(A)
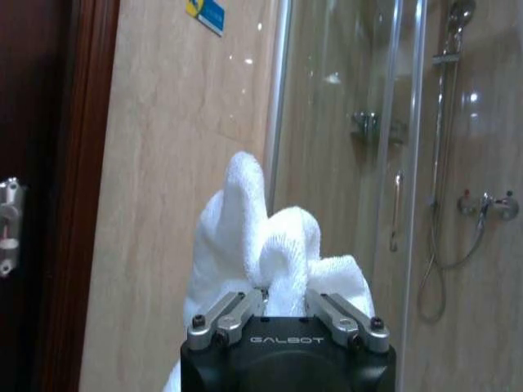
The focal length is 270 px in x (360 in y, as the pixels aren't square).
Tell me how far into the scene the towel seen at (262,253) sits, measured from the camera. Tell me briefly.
The depth is 19.2 centimetres.
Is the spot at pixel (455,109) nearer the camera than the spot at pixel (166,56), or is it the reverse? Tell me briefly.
The spot at pixel (166,56) is nearer.
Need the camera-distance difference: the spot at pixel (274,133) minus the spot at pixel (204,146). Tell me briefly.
That's about 18.1 centimetres.
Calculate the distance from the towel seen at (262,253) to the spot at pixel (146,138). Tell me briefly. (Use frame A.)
Approximately 52.9 centimetres.
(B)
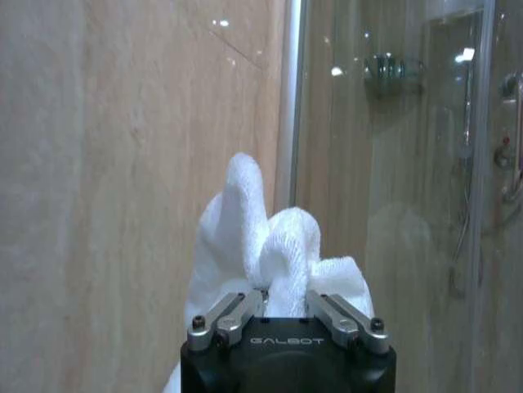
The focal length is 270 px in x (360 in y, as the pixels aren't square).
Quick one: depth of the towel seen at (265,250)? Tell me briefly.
It's about 18.0 centimetres away.
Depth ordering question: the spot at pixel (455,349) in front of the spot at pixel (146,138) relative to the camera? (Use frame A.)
nope
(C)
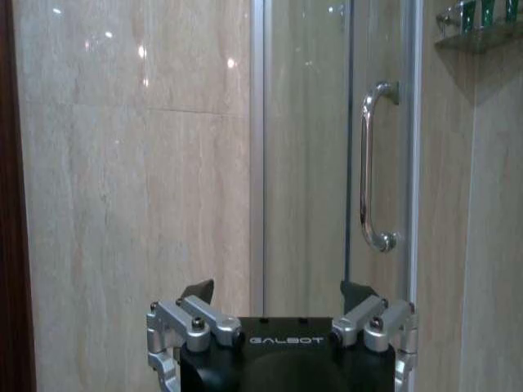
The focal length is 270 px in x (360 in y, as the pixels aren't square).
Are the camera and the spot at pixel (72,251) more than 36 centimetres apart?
yep
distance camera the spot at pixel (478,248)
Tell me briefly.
Close to 95.0 centimetres.
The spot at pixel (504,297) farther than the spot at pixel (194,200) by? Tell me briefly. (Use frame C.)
20.9 centimetres, approximately.
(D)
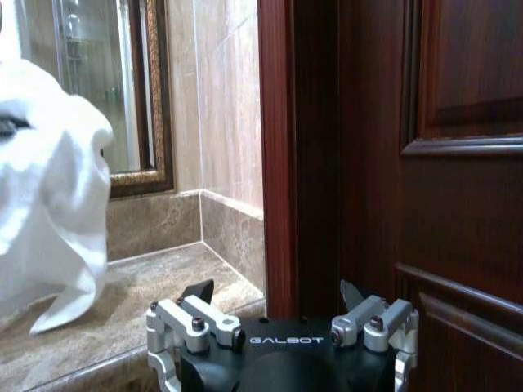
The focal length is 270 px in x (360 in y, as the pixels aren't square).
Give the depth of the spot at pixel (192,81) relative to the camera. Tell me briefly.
The depth is 78.5 centimetres.
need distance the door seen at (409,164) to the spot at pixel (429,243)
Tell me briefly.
Roughly 8.5 centimetres.
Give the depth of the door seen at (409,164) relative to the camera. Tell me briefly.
Maybe 37.3 centimetres.
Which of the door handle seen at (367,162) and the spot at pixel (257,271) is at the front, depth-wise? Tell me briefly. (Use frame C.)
The door handle seen at (367,162) sits closer.
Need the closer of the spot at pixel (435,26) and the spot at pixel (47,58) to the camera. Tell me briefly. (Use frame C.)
The spot at pixel (47,58) sits closer.
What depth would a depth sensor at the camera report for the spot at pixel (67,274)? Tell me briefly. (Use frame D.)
Maybe 44.0 centimetres.
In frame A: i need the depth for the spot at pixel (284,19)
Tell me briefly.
93.4 centimetres.
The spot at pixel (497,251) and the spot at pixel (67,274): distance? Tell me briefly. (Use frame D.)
Best guess: 60.7 centimetres.
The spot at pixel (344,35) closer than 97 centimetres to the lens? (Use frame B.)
yep
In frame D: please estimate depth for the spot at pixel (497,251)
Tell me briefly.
The spot at pixel (497,251) sits about 29.7 centimetres away.
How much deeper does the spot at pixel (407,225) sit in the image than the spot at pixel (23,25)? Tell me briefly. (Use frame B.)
Roughly 23.6 centimetres.
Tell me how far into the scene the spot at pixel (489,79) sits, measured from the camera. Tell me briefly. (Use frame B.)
It's about 44.5 centimetres away.
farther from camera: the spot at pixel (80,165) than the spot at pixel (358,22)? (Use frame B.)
nope
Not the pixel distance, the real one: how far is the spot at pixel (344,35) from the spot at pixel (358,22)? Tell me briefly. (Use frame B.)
It's about 3.5 centimetres.
